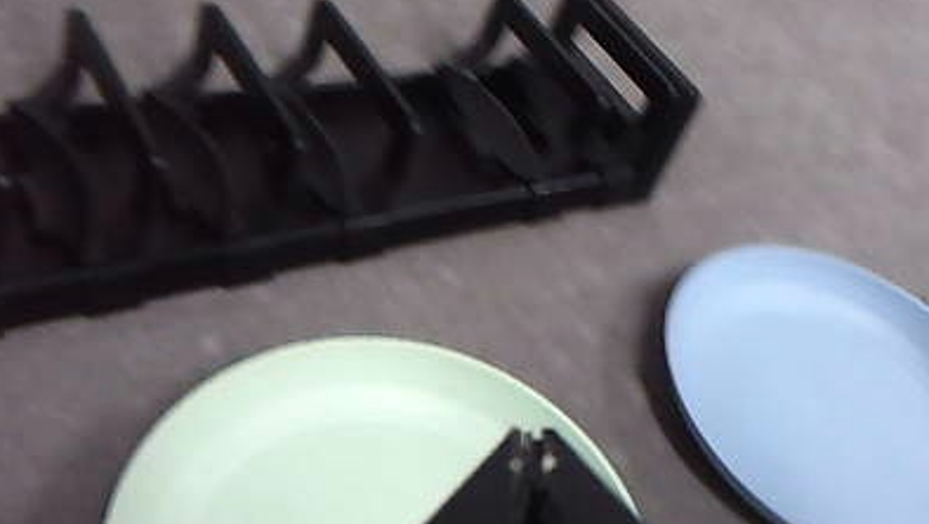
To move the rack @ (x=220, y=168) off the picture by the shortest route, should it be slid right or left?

left

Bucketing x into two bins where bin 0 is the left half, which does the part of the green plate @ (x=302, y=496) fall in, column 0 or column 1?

column 0

